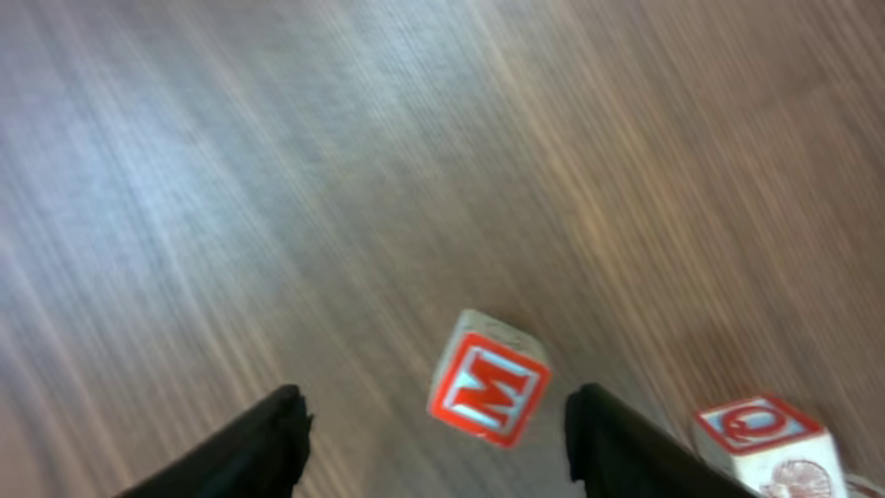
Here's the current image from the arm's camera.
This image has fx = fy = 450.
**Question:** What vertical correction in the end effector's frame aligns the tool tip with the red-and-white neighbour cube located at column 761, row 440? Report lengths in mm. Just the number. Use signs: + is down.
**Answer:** +44

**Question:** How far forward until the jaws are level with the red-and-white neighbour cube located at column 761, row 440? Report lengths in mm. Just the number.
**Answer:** 29

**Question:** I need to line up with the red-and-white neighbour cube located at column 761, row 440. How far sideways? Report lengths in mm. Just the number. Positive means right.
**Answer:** +101

